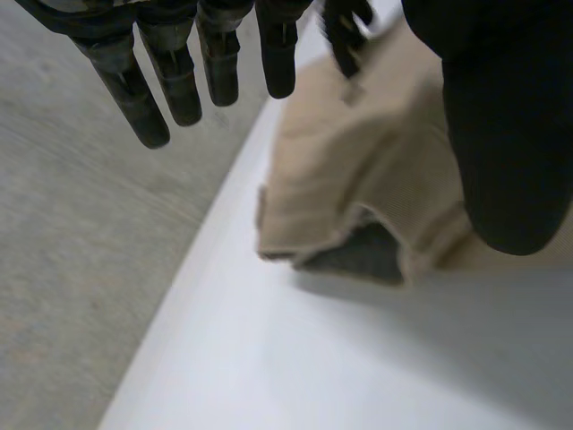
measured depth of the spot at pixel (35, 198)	56.5cm
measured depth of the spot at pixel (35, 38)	57.2cm
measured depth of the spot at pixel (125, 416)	52.7cm
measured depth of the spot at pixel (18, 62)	56.0cm
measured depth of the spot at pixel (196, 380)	44.0cm
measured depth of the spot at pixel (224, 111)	72.1cm
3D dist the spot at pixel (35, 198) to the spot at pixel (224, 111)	37.1cm
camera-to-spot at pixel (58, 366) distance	57.1cm
